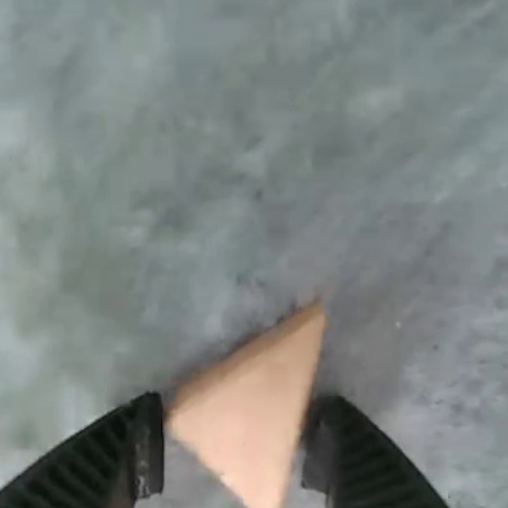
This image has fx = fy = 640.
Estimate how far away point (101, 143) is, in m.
0.10
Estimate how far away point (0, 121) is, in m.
0.10
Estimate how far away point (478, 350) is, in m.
0.11
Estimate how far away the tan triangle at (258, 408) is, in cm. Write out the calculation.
Real span ~ 2.3 cm
Endpoints: (178, 389), (303, 419)
Span in pixels = sqrt((303 - 178)**2 + (419 - 389)**2) = 129 px
Depth = focal length * real span / span in pixels = 640 * 2.3 / 129 = 11.4 cm
